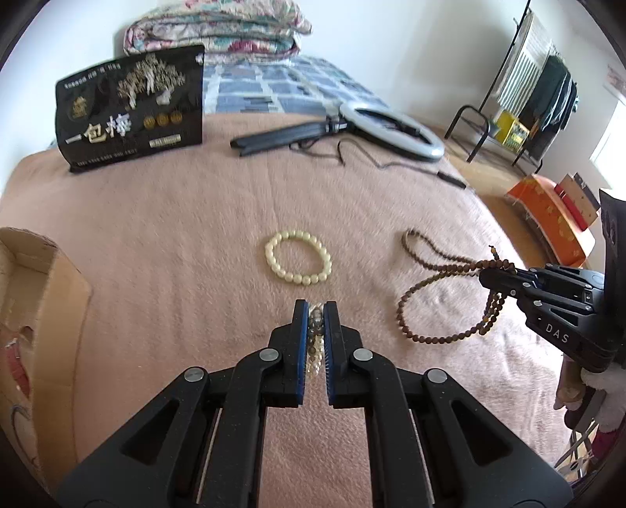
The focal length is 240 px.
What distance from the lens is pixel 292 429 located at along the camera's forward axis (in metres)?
0.133

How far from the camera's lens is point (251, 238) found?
0.740 feet

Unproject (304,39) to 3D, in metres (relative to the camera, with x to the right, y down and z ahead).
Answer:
(-0.058, -1.224, 1.032)

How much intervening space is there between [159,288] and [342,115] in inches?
17.40

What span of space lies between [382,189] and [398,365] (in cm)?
23.4

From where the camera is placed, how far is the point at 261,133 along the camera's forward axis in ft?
1.035

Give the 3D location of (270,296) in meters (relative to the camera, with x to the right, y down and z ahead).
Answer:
(-0.036, 0.041, 0.194)

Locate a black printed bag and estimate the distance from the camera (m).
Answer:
[129,110], 0.210 m

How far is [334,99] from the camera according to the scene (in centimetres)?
57.9

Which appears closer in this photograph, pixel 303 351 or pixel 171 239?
pixel 303 351

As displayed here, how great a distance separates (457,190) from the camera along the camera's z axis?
391 mm

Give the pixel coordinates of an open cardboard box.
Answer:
[35,297]

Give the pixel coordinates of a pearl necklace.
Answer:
(315,340)

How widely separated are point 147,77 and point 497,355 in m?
0.550

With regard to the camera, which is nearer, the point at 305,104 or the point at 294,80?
the point at 305,104

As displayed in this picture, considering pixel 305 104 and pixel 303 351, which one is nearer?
pixel 303 351

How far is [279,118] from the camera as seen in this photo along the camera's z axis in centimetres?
38.6

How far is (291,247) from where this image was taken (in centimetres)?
22.9

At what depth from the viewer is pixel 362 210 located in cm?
28.6

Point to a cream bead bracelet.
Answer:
[298,258]

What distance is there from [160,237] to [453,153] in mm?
1818
